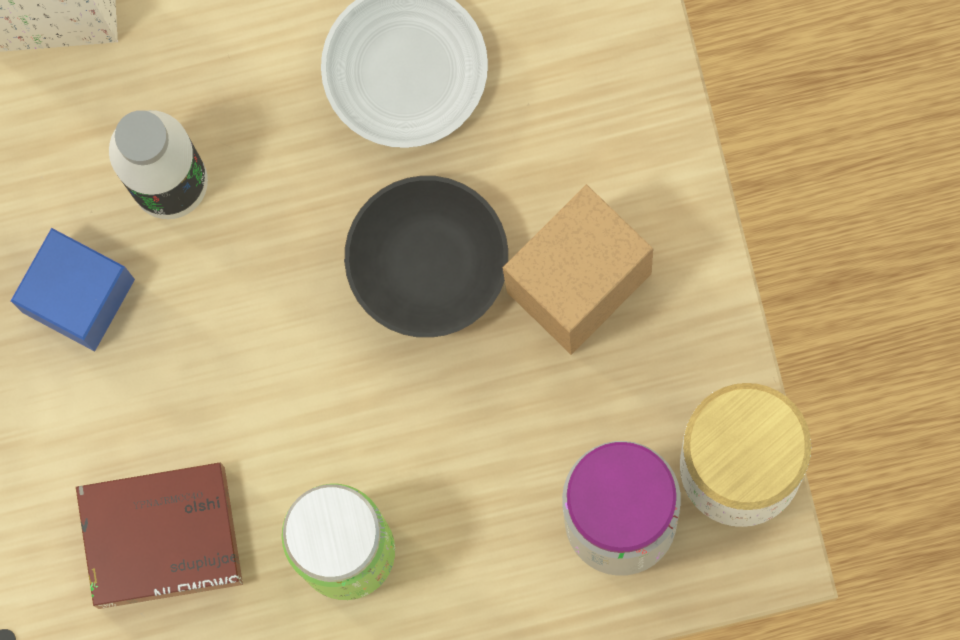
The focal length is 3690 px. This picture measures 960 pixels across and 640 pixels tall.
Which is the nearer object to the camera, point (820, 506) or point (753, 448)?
point (753, 448)

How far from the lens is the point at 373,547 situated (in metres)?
2.11

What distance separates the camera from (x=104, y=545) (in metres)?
2.22

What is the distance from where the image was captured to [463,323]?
2.23 m

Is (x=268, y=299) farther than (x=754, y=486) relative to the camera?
Yes

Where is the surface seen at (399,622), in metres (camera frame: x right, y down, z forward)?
(-0.049, 0.183, 2.231)

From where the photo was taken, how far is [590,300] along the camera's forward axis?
2161 millimetres

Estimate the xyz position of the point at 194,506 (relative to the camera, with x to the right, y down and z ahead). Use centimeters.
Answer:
(-17.2, 11.2, 221.8)

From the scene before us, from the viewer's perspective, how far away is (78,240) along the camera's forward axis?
7.458 feet

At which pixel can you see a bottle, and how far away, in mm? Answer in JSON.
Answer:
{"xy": [158, 164], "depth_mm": 2157}

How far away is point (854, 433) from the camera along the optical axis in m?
3.02

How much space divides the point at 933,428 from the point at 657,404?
822mm

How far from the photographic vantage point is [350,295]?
2262mm

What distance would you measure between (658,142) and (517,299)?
133 millimetres

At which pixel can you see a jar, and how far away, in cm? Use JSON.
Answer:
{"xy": [621, 507], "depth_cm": 209.2}

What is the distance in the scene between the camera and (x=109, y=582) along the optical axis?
2213 millimetres

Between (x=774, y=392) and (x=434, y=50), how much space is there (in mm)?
322

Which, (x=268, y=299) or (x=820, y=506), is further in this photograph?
(x=820, y=506)

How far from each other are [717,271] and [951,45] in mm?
874
